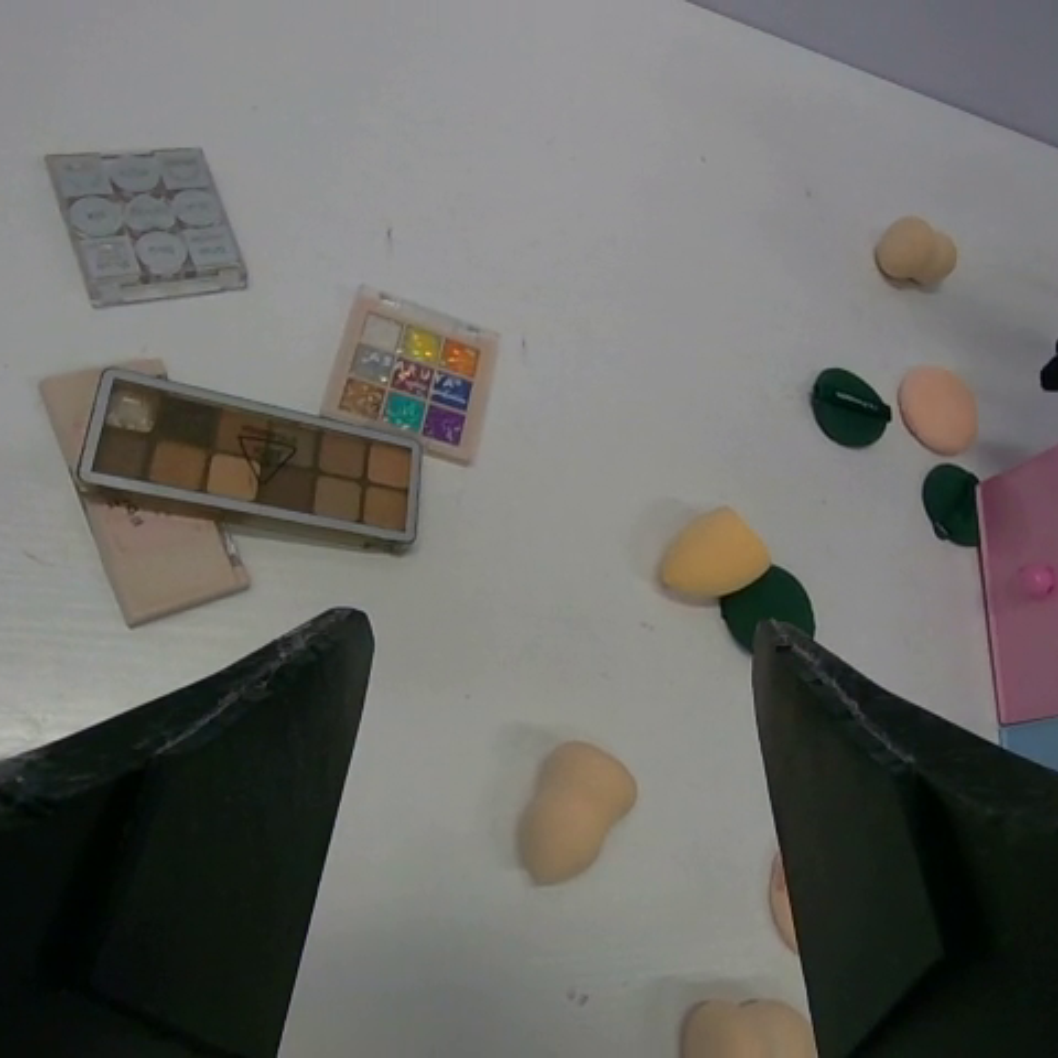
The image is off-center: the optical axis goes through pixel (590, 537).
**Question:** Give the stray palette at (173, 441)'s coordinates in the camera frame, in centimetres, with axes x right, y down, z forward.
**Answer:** -16.3, -3.7, 33.7

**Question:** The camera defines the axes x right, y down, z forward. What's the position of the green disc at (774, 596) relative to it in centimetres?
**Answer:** 9.4, 3.0, 44.1

